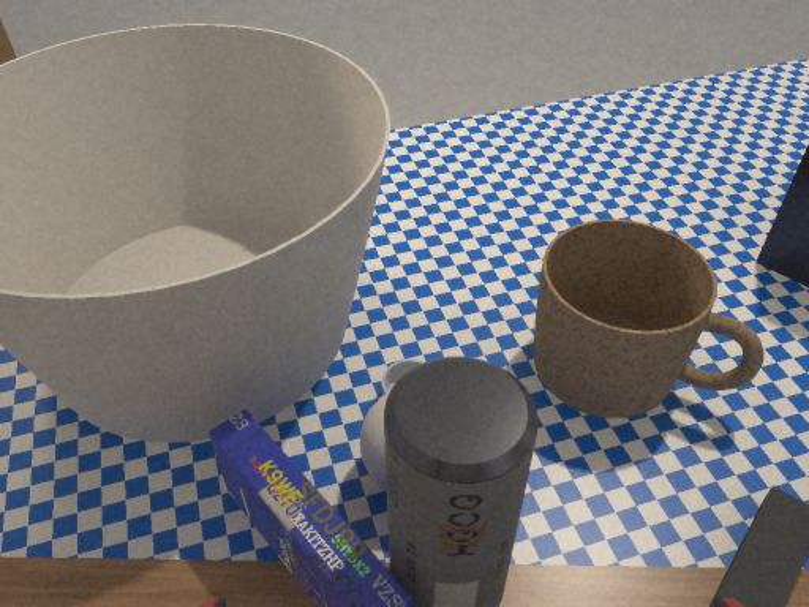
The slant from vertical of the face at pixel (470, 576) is 0 degrees.
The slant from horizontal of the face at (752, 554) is 0 degrees.
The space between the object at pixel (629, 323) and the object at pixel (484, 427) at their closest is 10 cm.
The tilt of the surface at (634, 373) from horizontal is 88 degrees.
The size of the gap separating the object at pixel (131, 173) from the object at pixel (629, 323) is 9 cm.
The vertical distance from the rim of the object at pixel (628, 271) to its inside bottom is 7 cm.
